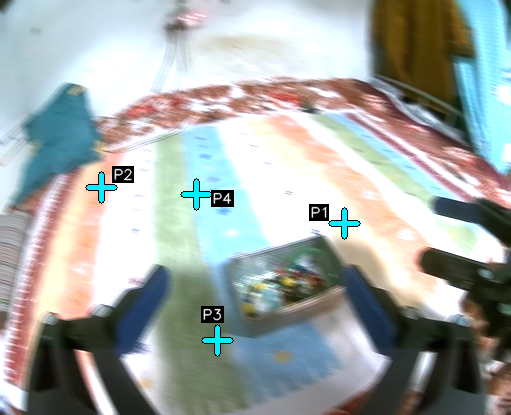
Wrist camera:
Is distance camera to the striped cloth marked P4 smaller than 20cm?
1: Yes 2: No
2
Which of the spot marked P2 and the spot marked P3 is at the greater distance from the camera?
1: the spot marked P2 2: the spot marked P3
1
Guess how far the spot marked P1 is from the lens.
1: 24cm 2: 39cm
2
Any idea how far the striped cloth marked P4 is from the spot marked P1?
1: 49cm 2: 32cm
2
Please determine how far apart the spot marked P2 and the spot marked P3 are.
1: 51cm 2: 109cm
1
